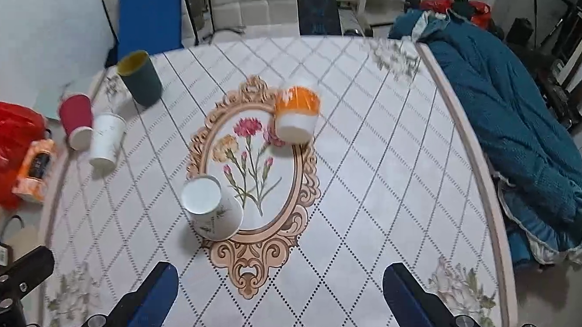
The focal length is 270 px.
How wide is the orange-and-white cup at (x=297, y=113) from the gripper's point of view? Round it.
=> 0.07 meters.
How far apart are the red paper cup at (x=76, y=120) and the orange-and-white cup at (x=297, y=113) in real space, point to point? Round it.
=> 0.46 meters.
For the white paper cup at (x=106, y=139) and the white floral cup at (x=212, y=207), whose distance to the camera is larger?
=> The white paper cup.
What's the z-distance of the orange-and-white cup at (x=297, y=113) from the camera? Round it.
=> 0.40 meters.
